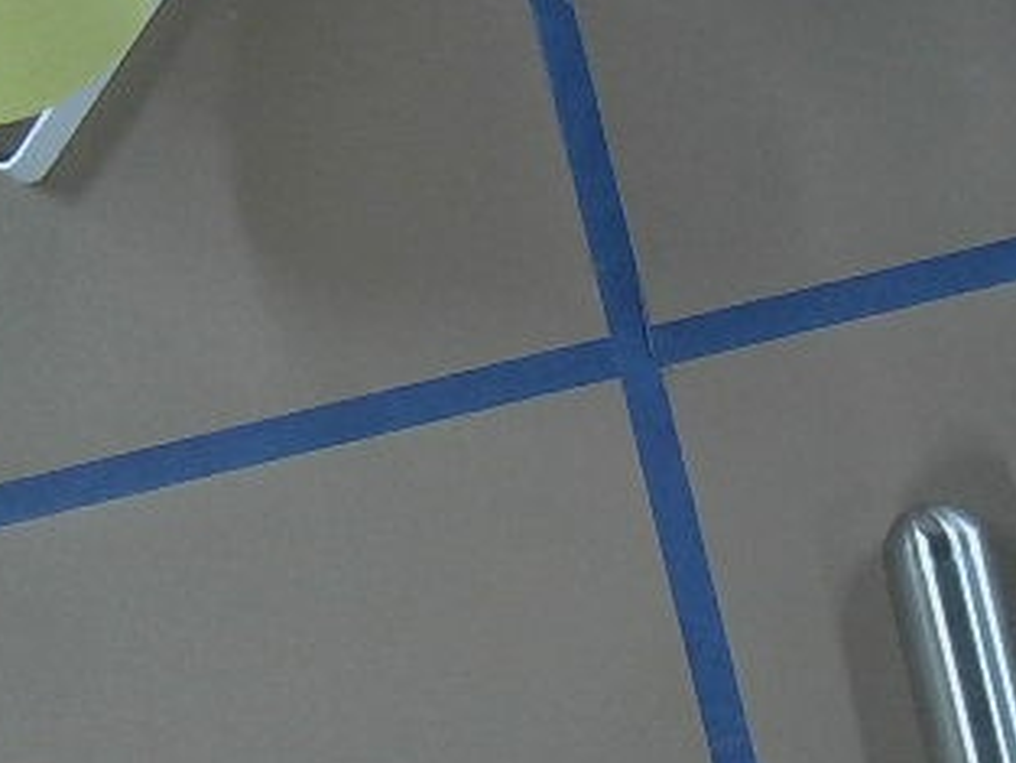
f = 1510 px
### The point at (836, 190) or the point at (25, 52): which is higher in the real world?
It's the point at (25, 52).

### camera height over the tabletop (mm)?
The camera is at 348 mm.

